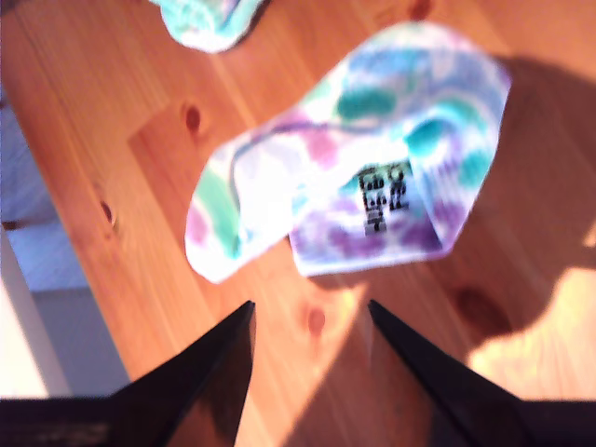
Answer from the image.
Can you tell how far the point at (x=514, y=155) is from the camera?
0.223m

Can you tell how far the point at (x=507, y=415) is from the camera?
0.057m

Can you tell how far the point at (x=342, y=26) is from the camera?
0.255m

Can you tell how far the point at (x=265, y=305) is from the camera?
0.276m

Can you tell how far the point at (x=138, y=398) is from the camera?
0.077m

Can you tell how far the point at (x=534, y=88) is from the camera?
0.219m

